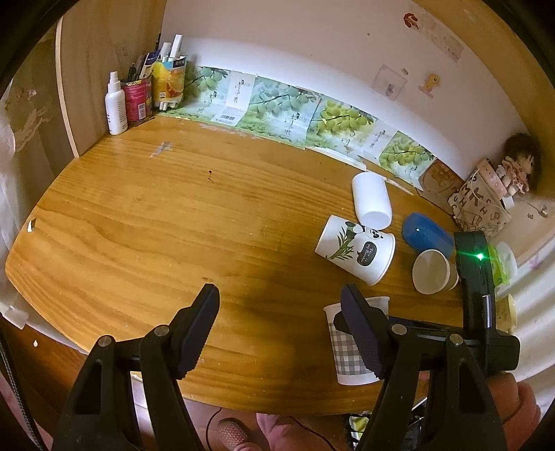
Operator: In this picture, how far from the camera is the wooden table at (156, 215)?
Robot: 23.7 cm
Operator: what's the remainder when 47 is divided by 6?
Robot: The remainder is 5.
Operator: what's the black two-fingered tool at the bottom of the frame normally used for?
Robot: gripping and picking up objects
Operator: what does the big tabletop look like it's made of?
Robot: It looks like it's made of wood.
Operator: What's the camera's distance to point (279, 330)?
Robot: 20.4 cm
Operator: camera-to-point (153, 79) minus camera-to-point (273, 305)?
Robot: 8.1 cm
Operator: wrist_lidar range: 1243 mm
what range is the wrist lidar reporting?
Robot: 1243 mm
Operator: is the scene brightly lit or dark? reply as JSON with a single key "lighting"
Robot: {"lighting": "bright"}
